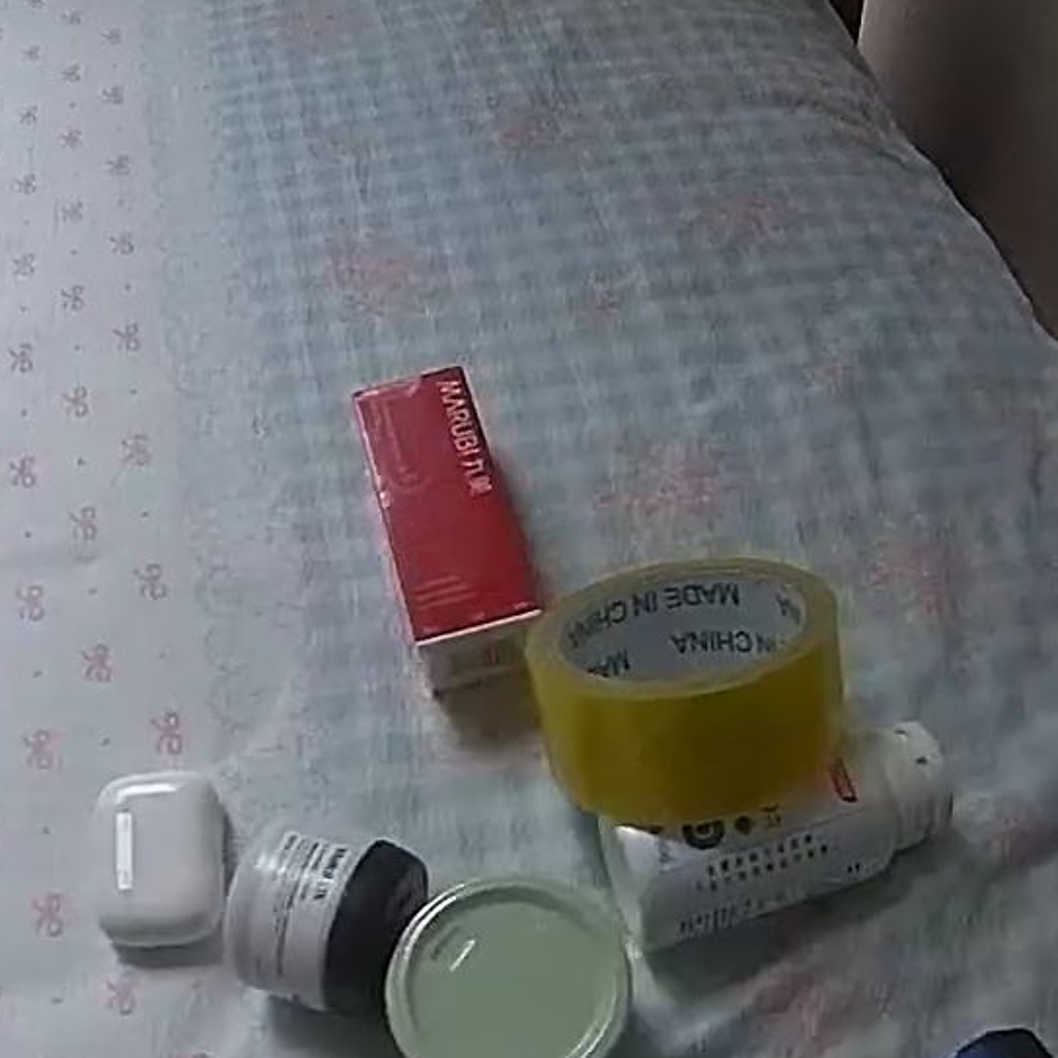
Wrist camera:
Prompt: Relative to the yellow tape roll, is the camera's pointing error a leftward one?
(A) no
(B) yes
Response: (B)

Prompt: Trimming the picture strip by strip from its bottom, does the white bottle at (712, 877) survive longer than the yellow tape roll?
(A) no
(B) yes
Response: (A)

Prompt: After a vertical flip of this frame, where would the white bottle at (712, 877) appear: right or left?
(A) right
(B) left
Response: (A)

